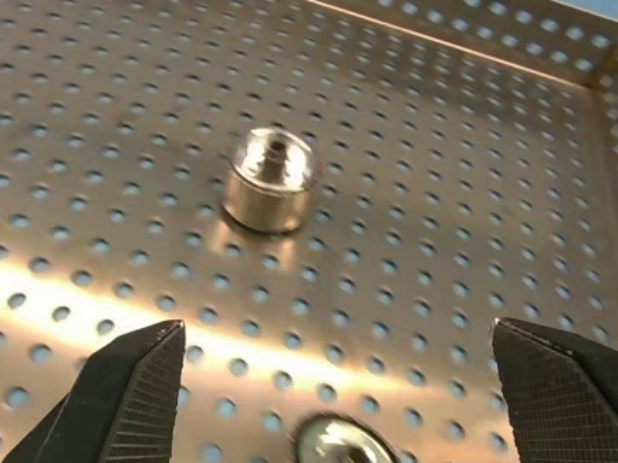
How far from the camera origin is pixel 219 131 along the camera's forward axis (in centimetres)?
26.3

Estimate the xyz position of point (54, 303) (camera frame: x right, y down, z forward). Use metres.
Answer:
(-0.088, 0.025, 0.188)

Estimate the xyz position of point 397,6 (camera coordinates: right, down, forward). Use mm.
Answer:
(52, -135, 351)

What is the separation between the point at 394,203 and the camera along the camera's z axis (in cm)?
26.2

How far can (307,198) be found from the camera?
0.23 meters

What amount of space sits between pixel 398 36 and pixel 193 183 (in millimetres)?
183

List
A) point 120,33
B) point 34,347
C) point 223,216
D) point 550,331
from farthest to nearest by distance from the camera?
1. point 120,33
2. point 223,216
3. point 34,347
4. point 550,331

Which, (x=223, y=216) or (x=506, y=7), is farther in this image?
(x=506, y=7)

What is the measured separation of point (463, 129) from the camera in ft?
1.01

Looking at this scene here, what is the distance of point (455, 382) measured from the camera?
0.698ft

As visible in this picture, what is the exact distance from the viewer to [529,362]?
92 millimetres

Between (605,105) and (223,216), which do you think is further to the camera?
(605,105)

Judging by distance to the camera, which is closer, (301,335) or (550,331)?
(550,331)

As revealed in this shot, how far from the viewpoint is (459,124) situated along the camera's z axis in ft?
1.02

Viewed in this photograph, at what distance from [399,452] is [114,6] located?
266 millimetres

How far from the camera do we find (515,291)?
0.811ft

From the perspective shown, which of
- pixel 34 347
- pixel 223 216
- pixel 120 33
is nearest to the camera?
pixel 34 347

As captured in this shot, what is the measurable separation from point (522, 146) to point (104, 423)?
0.29 metres

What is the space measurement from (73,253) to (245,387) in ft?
0.27

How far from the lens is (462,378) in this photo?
0.21m

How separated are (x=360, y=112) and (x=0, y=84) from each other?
0.564ft

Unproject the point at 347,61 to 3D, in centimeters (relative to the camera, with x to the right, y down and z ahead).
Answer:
(2.1, -9.4, 32.3)

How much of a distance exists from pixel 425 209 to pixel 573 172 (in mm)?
96
